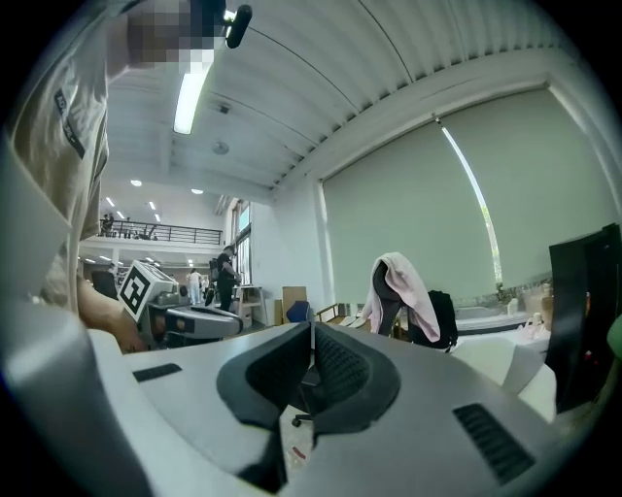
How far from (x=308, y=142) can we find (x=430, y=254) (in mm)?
2077

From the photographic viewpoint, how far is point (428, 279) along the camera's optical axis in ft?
3.81

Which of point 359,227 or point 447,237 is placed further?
point 359,227

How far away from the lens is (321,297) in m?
1.85

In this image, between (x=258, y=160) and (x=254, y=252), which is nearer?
(x=258, y=160)

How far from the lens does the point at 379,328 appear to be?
528 millimetres

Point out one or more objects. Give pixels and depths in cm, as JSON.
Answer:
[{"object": "pink garment", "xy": [413, 288], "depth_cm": 51.3}]

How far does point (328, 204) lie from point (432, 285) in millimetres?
1686

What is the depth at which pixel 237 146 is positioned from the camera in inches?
67.05

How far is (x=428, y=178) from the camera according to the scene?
116.4 centimetres

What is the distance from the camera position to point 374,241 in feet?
5.23

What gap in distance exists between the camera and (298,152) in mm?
2019

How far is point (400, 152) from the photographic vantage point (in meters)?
1.35

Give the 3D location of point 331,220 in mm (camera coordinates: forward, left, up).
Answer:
(2065, -265, 408)

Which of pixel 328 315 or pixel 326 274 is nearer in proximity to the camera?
pixel 328 315

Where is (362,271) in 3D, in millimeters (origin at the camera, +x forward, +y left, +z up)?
(1679, -588, -261)

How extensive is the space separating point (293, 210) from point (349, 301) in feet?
5.53

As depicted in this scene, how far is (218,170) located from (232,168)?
273 millimetres
